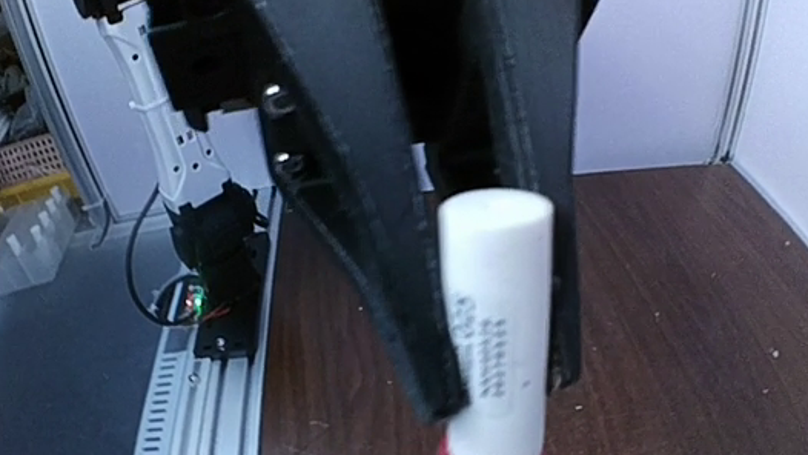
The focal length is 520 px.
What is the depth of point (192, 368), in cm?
50.6
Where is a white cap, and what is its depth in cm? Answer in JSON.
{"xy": [496, 231], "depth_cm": 6.3}
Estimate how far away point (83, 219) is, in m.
0.730
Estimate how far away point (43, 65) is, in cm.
53.3
